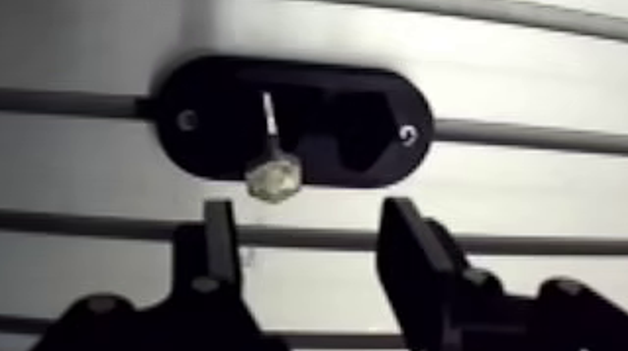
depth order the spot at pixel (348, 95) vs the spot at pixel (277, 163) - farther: spot at pixel (348, 95)
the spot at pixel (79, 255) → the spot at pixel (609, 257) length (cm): 24.2
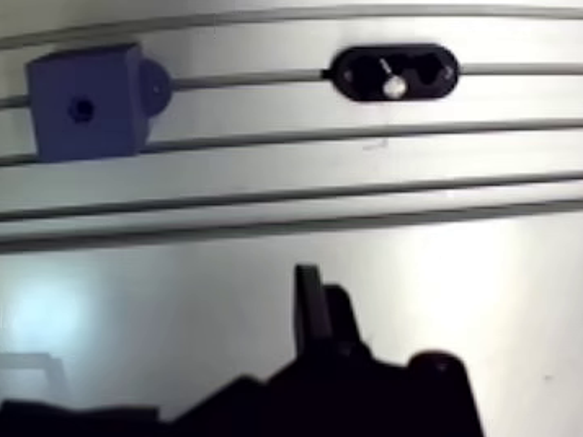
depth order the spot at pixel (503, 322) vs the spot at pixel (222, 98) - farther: spot at pixel (503, 322)
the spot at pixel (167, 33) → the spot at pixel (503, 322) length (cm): 40.7
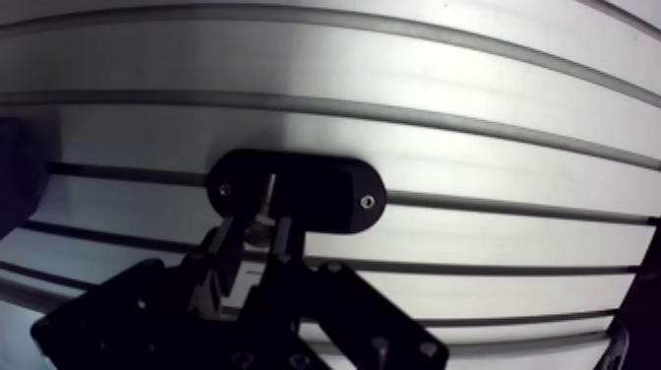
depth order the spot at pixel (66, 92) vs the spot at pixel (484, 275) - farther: spot at pixel (484, 275)
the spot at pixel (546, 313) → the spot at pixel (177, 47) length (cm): 33.8
